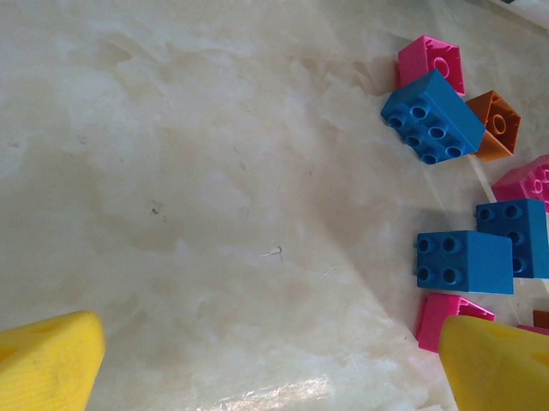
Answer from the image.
Question: In this image, is the blue lego at [433, 122] narrower than 2.4 centimeters?
Answer: Nope

Question: What's the actual width across the blue brick at [472, 261]? A rough figure will do. Tell me briefly.
Answer: Around 3 centimeters across.

Question: Camera distance of the blue lego at [433, 122]? A rough figure will do. Tell me briefly.
Answer: Roughly 18 centimeters from the viewpoint.

Question: How far into the scene is the magenta brick at [527, 181], counting from the camera? A rough figure will do. Tell me briefly.
Answer: It's about 22 centimeters away.

